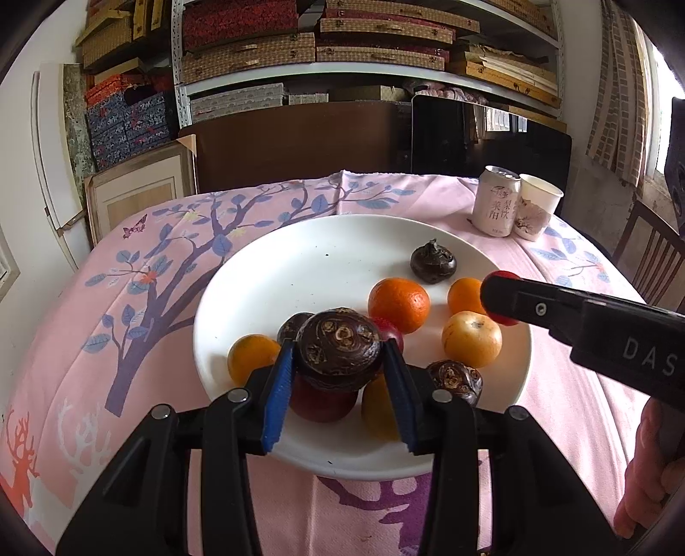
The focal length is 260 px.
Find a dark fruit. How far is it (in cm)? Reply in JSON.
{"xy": [433, 263], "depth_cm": 22.8}
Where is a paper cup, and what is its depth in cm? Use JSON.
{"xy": [538, 199], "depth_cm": 26.9}
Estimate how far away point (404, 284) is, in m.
0.179
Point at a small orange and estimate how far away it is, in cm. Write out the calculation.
Pixel: (400, 302)
Edge pixels: (372, 289), (426, 317)
Apparent size = sqrt((426 - 372)**2 + (317 - 289)**2) = 61 px
True size ~ 4.3 cm
Depth = focal length * true size / apparent size = 260 * 4.3 / 61 = 18.3 cm
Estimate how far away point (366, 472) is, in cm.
9.6
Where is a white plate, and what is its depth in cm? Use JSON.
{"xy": [315, 265], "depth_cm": 26.6}
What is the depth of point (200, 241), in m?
0.317
